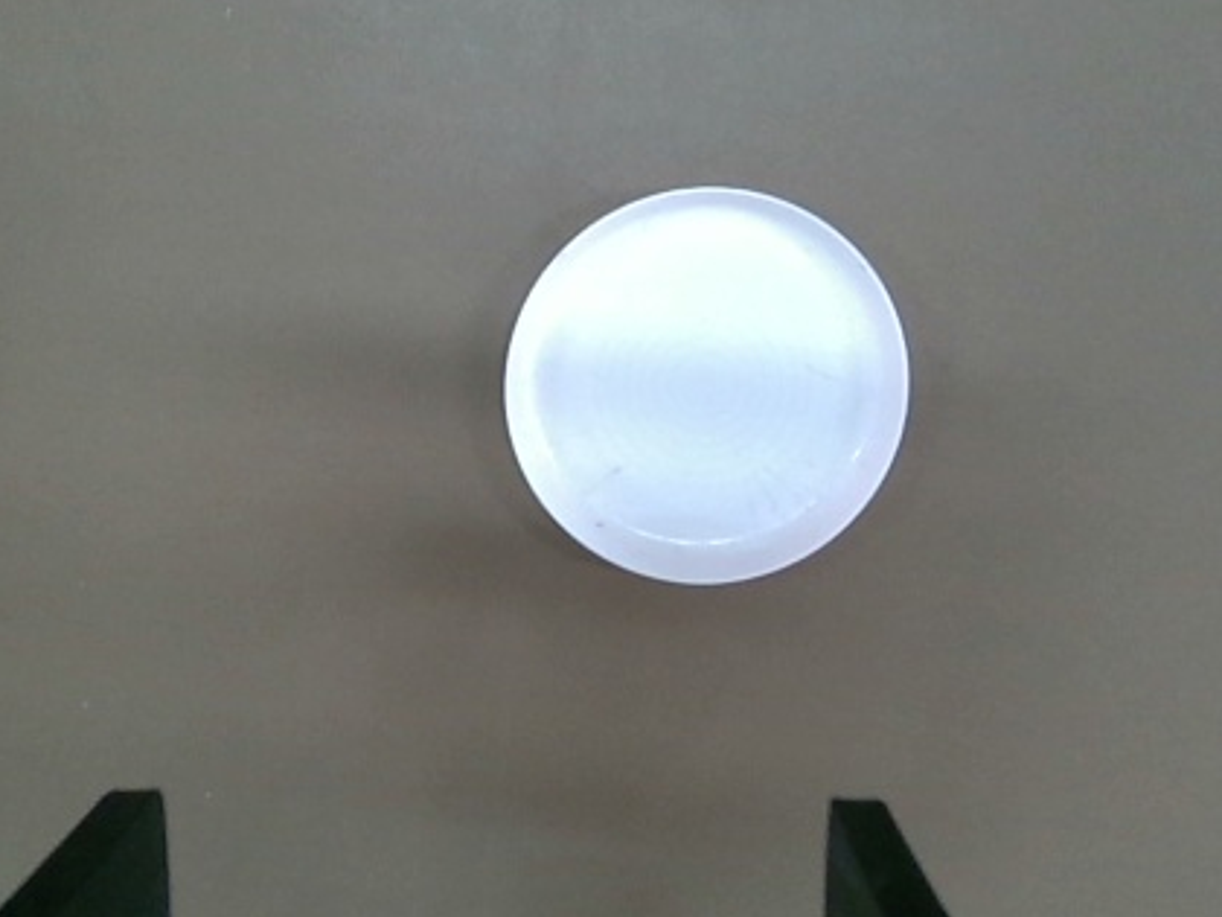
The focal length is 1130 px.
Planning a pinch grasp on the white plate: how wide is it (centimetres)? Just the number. 18.6
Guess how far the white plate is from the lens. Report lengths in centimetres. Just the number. 52.5
